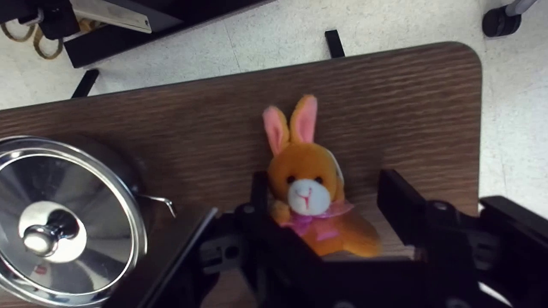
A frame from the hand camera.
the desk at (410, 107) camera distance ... 0.166 meters
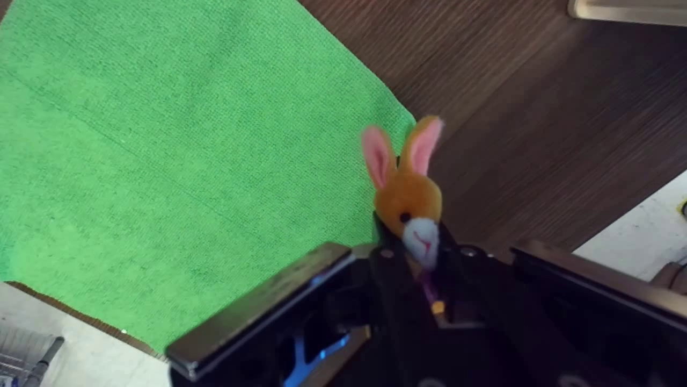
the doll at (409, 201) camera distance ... 0.151 meters
